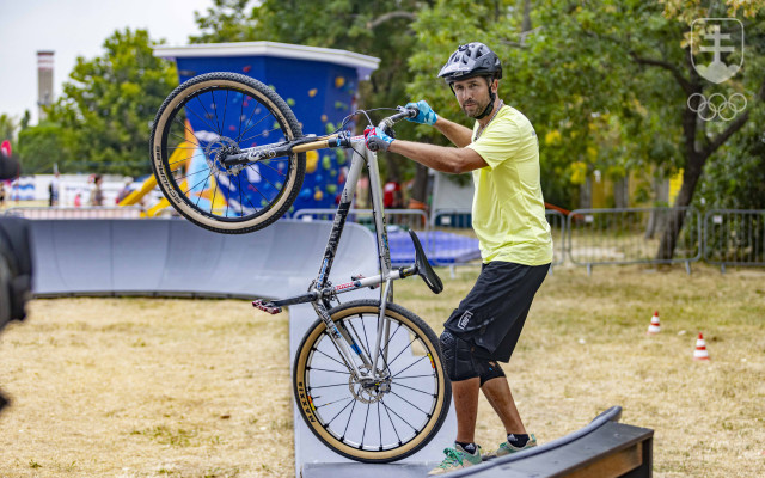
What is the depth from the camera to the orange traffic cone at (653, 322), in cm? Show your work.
Edge pixels: (656, 310), (651, 334)
Actual size across the line of sight ≈ 31.2 cm
Size in the image = √((656 - 651)² + (334 - 310)²) = 25 px
Focal length ≈ 850 px
Depth = focal length · actual size / size in the image = 850 · 31.2 / 25 = 1060.8 cm
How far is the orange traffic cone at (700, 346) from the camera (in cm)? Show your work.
Edge pixels: (700, 332), (700, 360)
Actual size across the line of sight ≈ 30.9 cm
Size in the image = 360 - 332 = 28 px
Depth = focal length · actual size / size in the image = 850 · 30.9 / 28 = 938.0 cm
